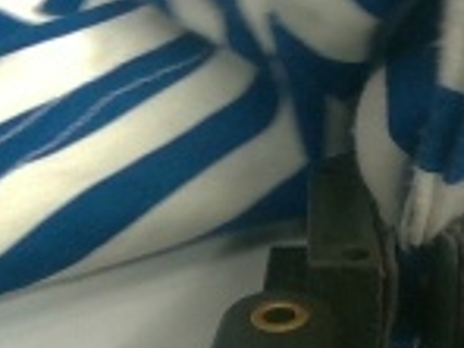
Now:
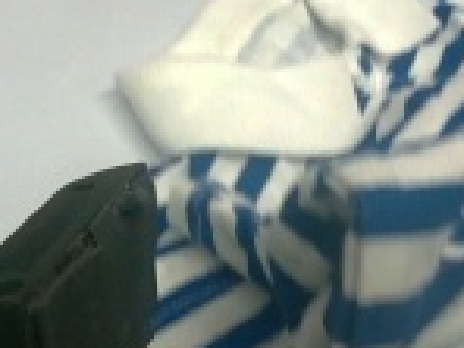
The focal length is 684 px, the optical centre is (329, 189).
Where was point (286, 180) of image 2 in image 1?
out of view
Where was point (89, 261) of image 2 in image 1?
on the gripper
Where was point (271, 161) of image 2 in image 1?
out of view
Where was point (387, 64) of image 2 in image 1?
out of view
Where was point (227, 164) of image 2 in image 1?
out of view
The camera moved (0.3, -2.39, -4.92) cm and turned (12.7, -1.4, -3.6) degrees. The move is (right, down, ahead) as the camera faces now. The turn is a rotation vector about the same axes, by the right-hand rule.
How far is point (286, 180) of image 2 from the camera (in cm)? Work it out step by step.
Same point in image 1: out of view, so can't triangulate
Estimated depth: about 21.5 cm
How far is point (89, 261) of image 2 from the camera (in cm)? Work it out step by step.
Same point in image 1: it moves with the camera, so can't triangulate
Estimated depth: about 7.6 cm
